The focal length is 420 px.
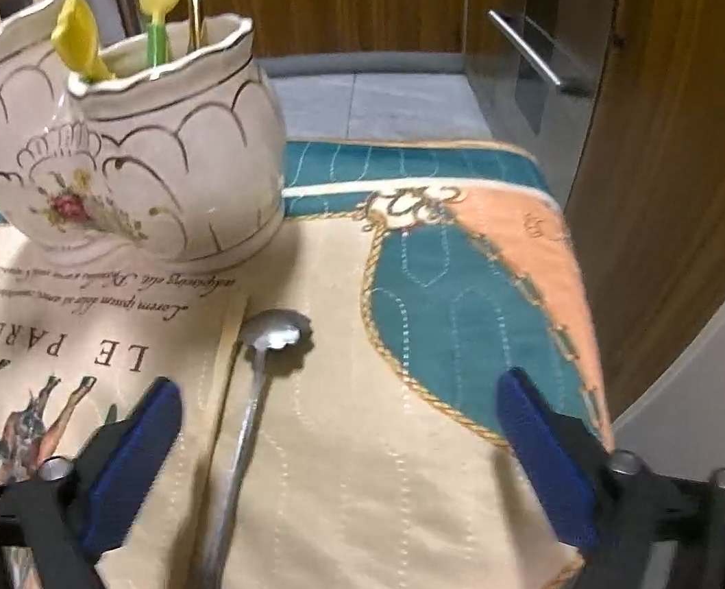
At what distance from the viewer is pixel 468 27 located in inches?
50.46

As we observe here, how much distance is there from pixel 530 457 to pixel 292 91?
1575 mm

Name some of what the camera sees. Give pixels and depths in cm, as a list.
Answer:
- metal spoon [248, 415]: 13.9 cm
- holder [135, 153]: 12.6 cm

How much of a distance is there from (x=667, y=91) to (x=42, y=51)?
52.8 centimetres

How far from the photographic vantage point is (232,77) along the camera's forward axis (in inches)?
5.21

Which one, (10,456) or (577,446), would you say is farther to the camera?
(10,456)

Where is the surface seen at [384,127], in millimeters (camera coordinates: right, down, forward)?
(72, -510, 1230)

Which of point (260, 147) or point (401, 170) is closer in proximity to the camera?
point (260, 147)

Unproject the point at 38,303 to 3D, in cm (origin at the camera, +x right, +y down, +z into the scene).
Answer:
(-16.9, 0.8, 17.4)

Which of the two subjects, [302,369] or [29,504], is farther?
[302,369]

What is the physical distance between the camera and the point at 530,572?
100 millimetres

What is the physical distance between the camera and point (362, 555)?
10.9 centimetres

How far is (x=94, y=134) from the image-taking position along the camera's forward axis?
4.91 inches

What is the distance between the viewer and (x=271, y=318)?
16.2 centimetres

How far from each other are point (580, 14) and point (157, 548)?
0.755 metres

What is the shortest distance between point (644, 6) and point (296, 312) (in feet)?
1.695

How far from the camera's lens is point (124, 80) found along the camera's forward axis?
0.110 metres

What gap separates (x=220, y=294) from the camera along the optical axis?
0.177m
